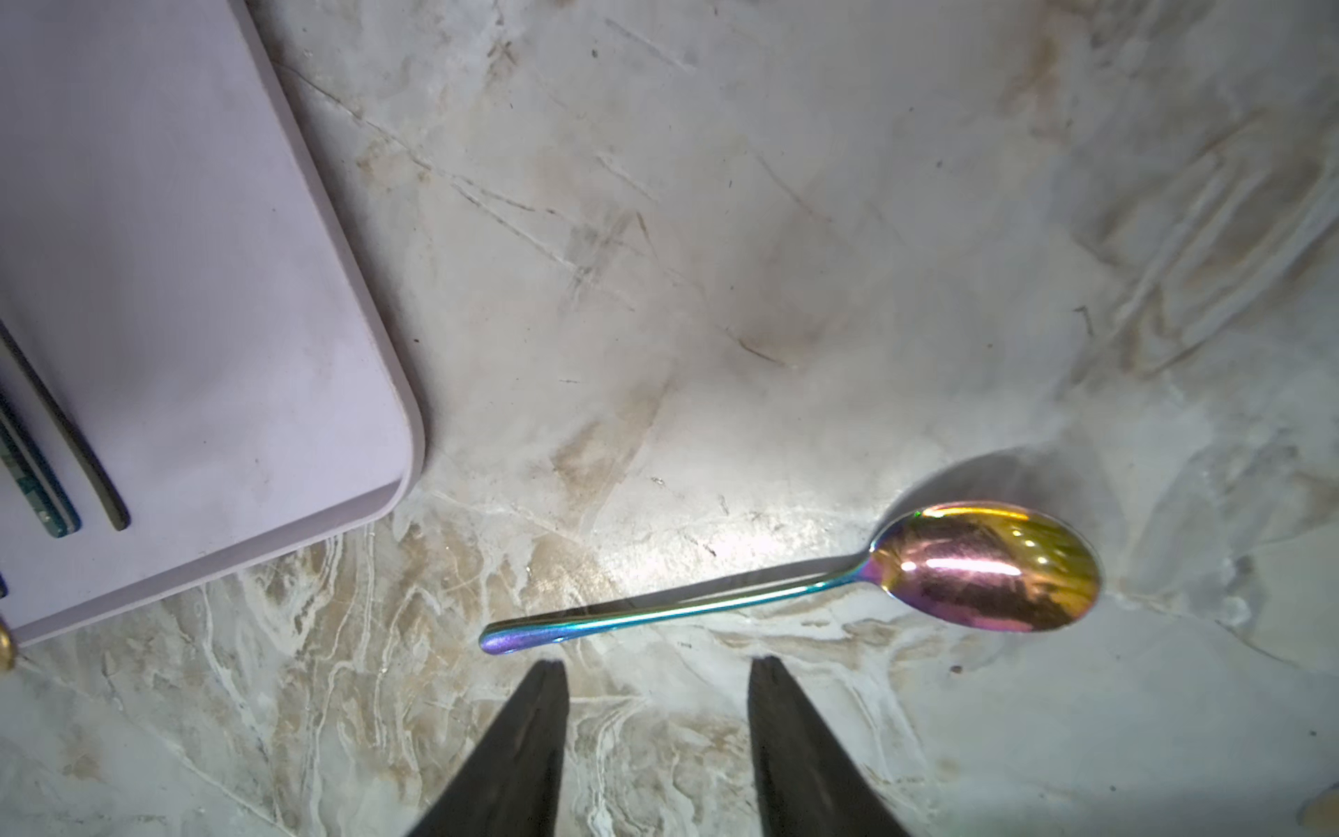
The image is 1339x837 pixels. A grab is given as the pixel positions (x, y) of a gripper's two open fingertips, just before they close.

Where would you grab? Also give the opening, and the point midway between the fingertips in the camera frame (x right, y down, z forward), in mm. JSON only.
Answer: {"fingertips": [[955, 643], [977, 451]], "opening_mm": 59, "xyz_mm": [91, 38, 140]}

